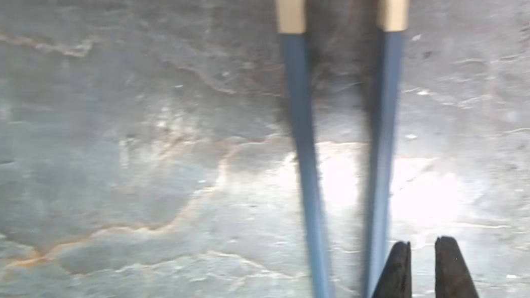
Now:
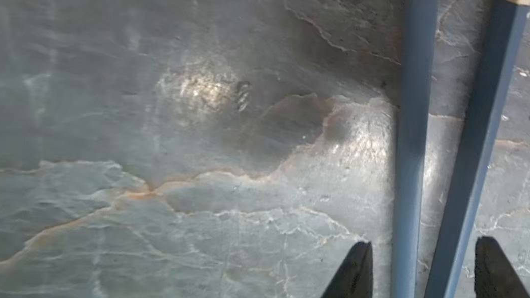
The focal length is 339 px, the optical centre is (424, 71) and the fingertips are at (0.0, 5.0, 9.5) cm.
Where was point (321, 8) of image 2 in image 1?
[201, 56]
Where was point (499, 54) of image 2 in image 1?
[381, 78]
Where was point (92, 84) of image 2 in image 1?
out of view
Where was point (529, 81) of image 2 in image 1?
[429, 99]
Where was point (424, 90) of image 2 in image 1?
[309, 121]
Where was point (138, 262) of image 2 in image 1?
out of view
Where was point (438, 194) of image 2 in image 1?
[357, 220]
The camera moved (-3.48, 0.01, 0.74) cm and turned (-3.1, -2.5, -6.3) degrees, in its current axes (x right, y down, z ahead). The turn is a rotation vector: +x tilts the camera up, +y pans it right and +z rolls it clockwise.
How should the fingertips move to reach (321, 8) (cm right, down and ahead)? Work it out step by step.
Same point in image 1: (201, 56)
Lens distortion: small
Corrected for the turn = (201, 56) rotated by (3.1, 2.5, 6.3) degrees = (224, 15)
Parallax in x = 224 - 321 = -97 px
Pixels from centre = 224 - 424 = -200 px
Depth = (focal length * move right - pixels from centre * move ahead) / parallax = (339 * (-3.48) - (-200) * 0.74) / (-97) = (-1179.72 - (-148)) / (-97) = -1031.72 / (-97) = 10.6 cm
Right of the camera: about -3.2 cm
Down from the camera: about -1.8 cm
From the fingertips = (right, down, depth) - fingertips = (-3.2, -1.8, 10.6) - (0.0, 5.0, 9.5) = (-3.2, -6.8, 1.1) cm
Between the fingers? no
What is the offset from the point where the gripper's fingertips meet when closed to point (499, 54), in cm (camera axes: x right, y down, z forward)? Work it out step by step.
Same point in image 1: (381, 78)
Lens distortion: small
Corrected for the turn = (381, 78) rotated by (3.1, 2.5, 6.3) degrees = (396, 56)
Parallax in x = 396 - 499 = -103 px
Pixels from centre = 396 - 424 = -28 px
Depth = (focal length * move right - pixels from centre * move ahead) / parallax = (339 * (-3.48) - (-28) * 0.74) / (-103) = (-1179.72 - (-20.72)) / (-103) = -1159 / (-103) = 11.3 cm
Right of the camera = (x - centre x) * depth / focal length = (499 - 424) * 11.3 / 339 = 2.5 cm
Down from the camera = (y - centre y) * depth / focal length = (54 - 71) * 11.3 / 339 = -0.6 cm
From the fingertips = (right, down, depth) - fingertips = (2.5, -0.6, 11.3) - (0.0, 5.0, 9.5) = (2.5, -5.6, 1.8) cm
Between the fingers? no
